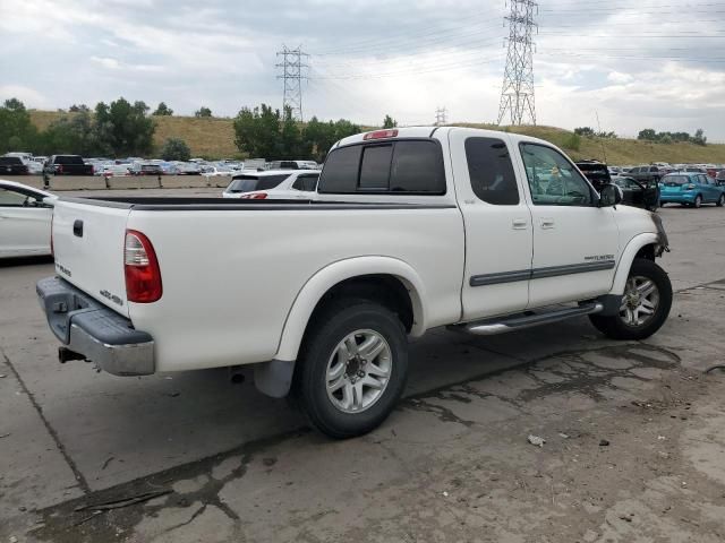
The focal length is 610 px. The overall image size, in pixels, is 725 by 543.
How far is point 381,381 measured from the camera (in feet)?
13.0

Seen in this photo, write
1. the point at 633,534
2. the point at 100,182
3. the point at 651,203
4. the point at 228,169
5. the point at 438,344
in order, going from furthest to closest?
1. the point at 228,169
2. the point at 100,182
3. the point at 651,203
4. the point at 438,344
5. the point at 633,534

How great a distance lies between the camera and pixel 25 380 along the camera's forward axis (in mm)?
4852

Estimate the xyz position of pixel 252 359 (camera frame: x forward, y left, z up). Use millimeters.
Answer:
(3346, 603, -479)

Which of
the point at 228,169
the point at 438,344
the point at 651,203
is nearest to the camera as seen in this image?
the point at 438,344

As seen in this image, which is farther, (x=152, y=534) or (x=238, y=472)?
(x=238, y=472)

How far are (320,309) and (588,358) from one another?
3009 mm

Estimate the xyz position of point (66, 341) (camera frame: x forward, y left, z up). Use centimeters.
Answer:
(351, 170, -40)

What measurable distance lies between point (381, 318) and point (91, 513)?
1.90m

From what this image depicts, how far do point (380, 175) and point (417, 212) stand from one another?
3.54 ft

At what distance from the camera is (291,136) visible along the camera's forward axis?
7344 centimetres

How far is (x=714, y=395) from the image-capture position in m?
4.65

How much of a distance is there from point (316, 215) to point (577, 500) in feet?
6.71

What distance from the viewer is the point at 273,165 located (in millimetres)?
46125

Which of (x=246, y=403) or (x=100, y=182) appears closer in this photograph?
(x=246, y=403)

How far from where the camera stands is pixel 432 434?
3926mm

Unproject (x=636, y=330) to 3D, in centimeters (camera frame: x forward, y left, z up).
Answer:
(600, -268, -58)

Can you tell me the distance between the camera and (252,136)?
74.2m

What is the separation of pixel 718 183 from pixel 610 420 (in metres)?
30.8

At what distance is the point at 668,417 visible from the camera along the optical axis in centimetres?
422

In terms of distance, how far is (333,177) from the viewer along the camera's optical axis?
17.9 ft

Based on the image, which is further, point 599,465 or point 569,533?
point 599,465

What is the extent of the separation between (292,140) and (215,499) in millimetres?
72795
